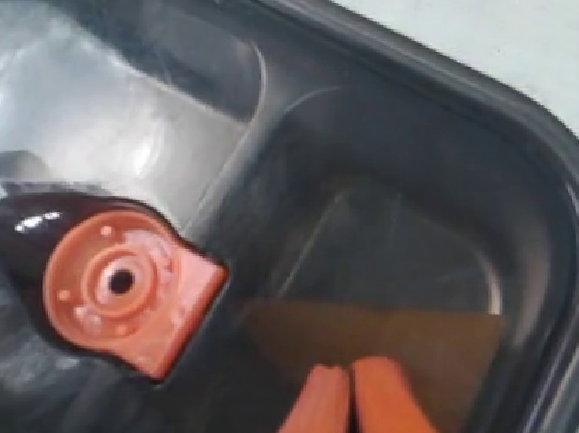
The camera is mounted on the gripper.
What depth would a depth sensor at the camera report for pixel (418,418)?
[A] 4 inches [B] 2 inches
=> A
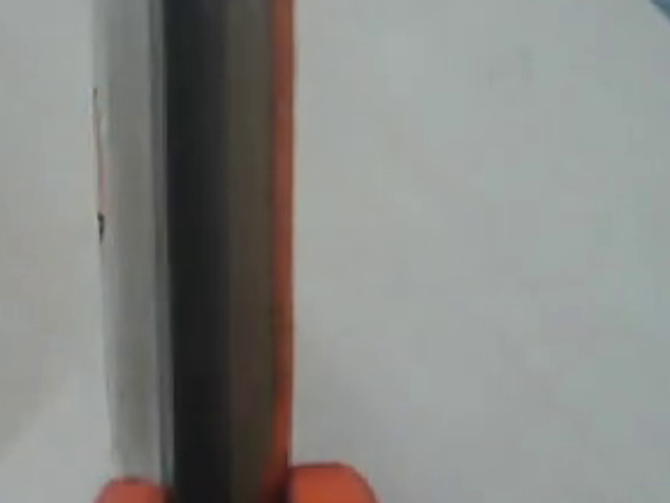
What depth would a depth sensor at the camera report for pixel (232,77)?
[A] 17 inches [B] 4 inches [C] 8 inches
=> B
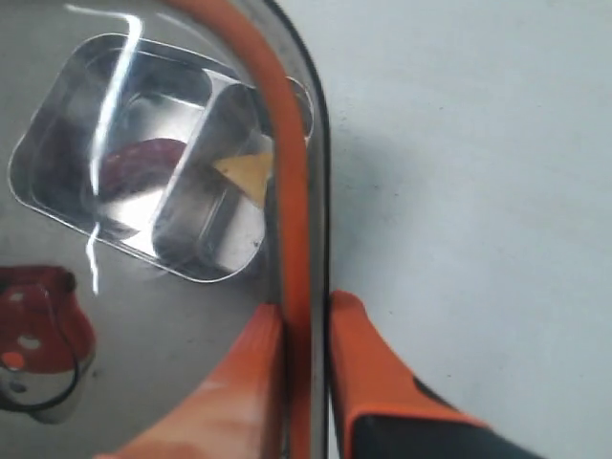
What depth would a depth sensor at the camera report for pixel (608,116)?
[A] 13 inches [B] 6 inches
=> A
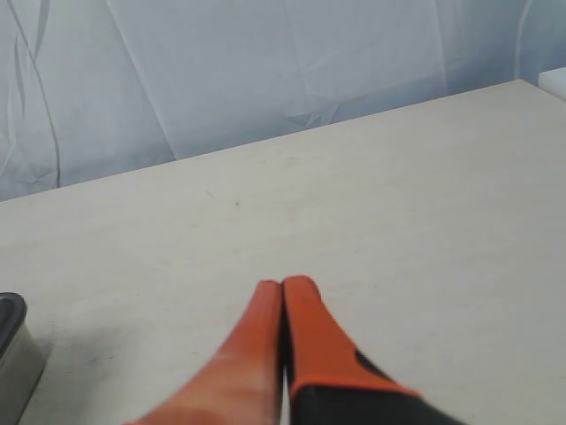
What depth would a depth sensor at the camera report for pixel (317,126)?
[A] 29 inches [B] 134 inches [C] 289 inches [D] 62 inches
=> A
